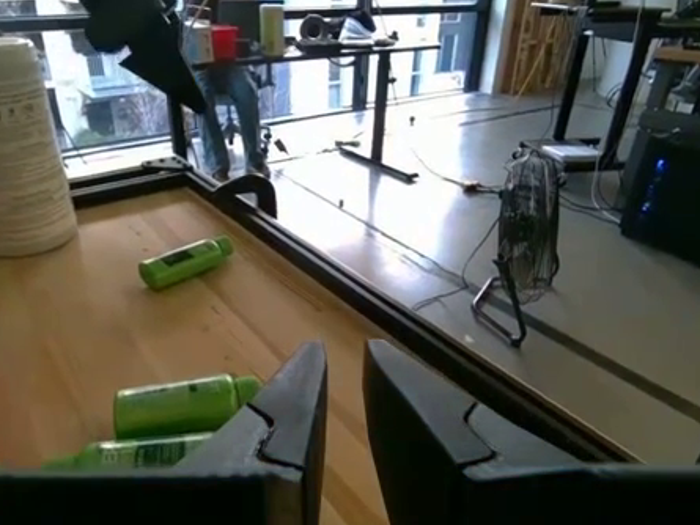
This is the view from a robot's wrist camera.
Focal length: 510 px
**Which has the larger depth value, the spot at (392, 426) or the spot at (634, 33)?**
The spot at (634, 33)

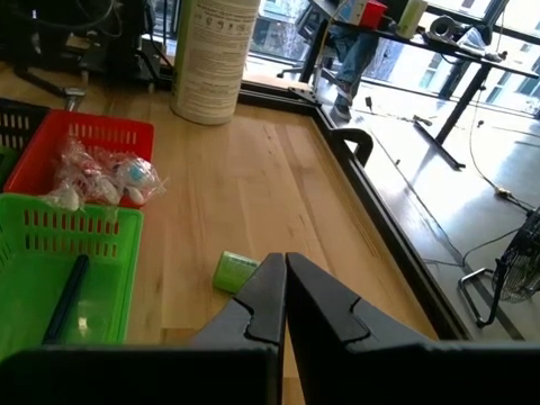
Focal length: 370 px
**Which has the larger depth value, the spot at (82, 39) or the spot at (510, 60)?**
The spot at (510, 60)

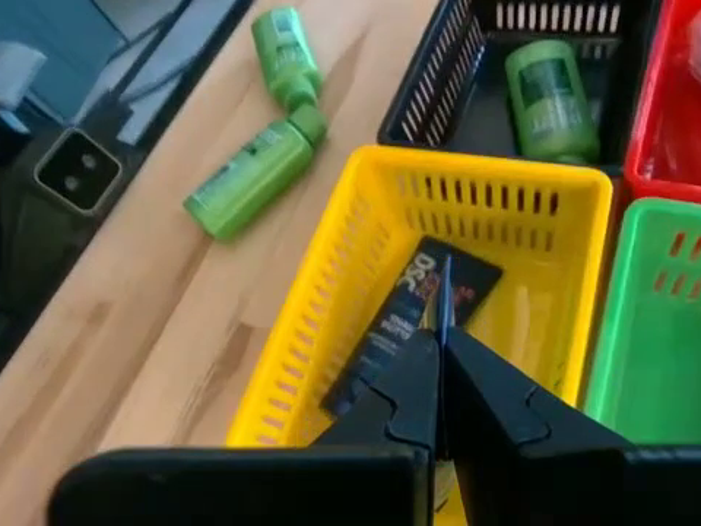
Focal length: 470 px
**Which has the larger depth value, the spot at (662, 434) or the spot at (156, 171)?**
The spot at (156, 171)

